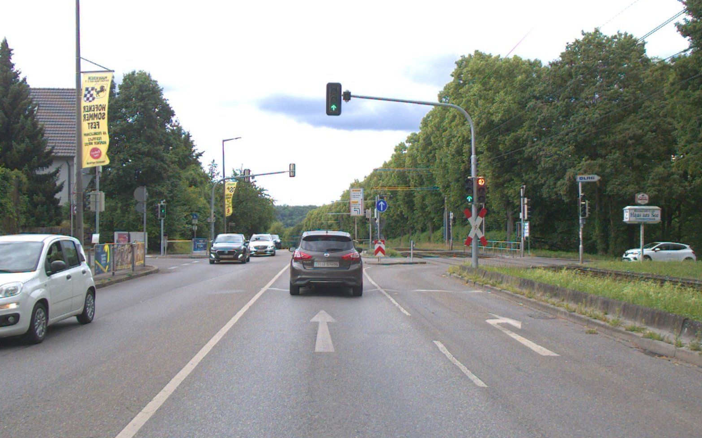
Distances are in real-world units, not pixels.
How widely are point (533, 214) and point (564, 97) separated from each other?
8737 millimetres

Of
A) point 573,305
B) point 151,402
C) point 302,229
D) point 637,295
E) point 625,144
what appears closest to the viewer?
point 151,402

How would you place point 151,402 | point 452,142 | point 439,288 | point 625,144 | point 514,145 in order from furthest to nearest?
point 452,142
point 514,145
point 625,144
point 439,288
point 151,402

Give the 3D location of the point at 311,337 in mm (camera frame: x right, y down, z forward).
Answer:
(-569, 1619, 10345)

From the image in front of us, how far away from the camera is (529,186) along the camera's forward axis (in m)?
51.4

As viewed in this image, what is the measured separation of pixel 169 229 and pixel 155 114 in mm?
8116

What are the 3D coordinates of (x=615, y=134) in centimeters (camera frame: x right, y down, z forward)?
(1655, -502, 4549)

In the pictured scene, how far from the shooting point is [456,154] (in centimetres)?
6234

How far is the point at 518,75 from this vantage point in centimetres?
5398

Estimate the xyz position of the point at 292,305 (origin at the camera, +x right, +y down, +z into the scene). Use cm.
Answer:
(-123, 171, 1504)

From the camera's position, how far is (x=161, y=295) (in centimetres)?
1832

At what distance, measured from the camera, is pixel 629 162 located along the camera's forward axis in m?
50.8

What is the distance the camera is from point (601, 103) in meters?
45.4

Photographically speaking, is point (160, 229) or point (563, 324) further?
point (160, 229)

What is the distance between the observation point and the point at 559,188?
157 ft

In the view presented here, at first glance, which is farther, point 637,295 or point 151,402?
point 637,295

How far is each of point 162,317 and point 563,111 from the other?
40.0 metres

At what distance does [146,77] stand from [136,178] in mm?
7179

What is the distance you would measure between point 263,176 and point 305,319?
41.0 meters

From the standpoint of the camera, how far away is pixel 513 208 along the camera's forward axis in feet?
177

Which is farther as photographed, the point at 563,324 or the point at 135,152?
the point at 135,152

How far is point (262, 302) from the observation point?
49.9ft

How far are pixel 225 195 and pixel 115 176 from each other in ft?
95.1
